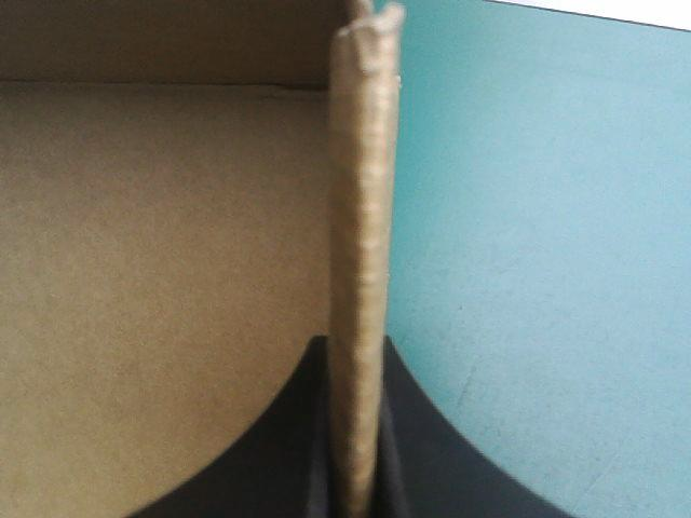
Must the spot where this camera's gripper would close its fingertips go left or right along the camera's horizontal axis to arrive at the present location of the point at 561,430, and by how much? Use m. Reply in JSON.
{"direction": "right", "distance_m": 0.124}

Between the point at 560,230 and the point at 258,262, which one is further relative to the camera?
the point at 560,230

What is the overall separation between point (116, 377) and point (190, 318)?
34 mm

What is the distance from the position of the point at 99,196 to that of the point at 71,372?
0.207ft

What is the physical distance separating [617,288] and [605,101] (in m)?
0.137

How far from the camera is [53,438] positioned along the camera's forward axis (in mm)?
191

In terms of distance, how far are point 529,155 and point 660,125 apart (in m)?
0.088

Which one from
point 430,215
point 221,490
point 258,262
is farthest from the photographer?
point 430,215

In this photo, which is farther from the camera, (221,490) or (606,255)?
(606,255)

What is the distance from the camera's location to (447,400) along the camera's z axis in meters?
0.326

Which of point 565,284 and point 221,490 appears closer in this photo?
point 221,490

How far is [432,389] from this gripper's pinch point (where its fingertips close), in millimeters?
224

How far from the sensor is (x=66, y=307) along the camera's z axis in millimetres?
189

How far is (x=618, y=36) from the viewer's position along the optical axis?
40.0 centimetres

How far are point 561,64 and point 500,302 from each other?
190 mm

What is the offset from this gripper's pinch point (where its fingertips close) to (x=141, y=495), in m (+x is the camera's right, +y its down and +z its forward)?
(-0.073, 0.060, 0.067)

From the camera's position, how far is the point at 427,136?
39.7 cm

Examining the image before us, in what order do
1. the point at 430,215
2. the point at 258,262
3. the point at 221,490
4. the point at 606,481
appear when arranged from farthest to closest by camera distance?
1. the point at 430,215
2. the point at 606,481
3. the point at 258,262
4. the point at 221,490

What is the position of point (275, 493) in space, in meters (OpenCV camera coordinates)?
(-0.008, 0.031, 0.063)

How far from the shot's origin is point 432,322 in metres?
0.345

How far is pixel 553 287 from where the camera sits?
341 mm

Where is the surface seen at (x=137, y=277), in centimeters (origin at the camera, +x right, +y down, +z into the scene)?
(-7.2, 1.5, 18.7)

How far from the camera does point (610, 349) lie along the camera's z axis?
322 mm

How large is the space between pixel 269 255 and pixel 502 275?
212mm

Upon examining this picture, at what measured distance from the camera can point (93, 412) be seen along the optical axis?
0.190m

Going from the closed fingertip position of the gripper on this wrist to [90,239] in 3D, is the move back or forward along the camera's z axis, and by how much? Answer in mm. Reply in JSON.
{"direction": "forward", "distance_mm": 65}

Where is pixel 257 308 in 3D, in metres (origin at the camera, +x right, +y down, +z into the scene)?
(-0.030, 0.026, 0.183)
